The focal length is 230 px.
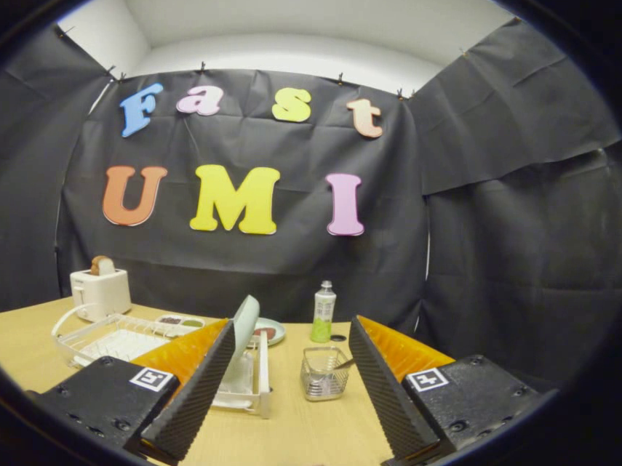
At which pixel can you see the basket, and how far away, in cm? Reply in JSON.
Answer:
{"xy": [324, 374], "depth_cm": 29.3}

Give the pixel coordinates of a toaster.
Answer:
[99, 292]

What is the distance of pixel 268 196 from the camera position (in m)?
0.89

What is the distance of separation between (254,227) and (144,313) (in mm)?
552

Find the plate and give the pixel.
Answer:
[245, 324]

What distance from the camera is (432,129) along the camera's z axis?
94.8 centimetres

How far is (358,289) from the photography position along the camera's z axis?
945 millimetres

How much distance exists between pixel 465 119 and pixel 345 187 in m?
0.67

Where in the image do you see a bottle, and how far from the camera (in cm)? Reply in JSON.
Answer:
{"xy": [322, 311], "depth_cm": 60.0}

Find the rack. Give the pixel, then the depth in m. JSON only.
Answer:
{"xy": [252, 387], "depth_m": 0.319}

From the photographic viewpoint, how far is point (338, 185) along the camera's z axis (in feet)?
3.16

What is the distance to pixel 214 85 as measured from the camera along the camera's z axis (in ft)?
2.83

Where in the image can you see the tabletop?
[275, 434]

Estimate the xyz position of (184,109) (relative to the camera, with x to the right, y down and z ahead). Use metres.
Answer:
(-0.570, -0.654, 0.811)

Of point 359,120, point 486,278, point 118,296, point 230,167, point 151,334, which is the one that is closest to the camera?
point 151,334

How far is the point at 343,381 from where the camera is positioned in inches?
11.86

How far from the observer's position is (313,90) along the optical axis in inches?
39.39

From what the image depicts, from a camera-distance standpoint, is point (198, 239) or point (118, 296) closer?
point (118, 296)

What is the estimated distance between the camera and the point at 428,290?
3.135ft

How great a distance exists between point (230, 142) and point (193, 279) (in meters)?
0.66

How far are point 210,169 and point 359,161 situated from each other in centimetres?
64.5

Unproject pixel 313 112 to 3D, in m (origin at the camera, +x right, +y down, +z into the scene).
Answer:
(0.024, -0.664, 0.987)
